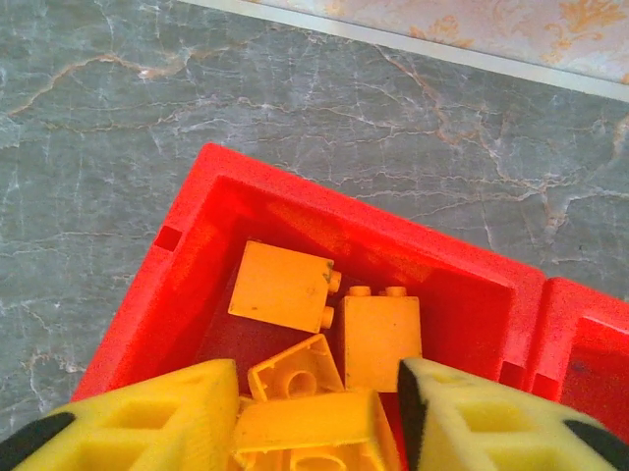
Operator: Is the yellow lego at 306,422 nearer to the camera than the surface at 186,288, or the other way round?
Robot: the yellow lego at 306,422
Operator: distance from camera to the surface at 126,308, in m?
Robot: around 0.115 m
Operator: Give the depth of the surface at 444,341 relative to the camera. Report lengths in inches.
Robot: around 6.2 in
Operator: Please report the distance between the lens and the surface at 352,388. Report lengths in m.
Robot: around 0.151 m
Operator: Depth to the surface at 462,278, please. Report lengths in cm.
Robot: around 12.7 cm
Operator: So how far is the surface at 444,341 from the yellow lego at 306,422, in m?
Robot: around 0.082 m
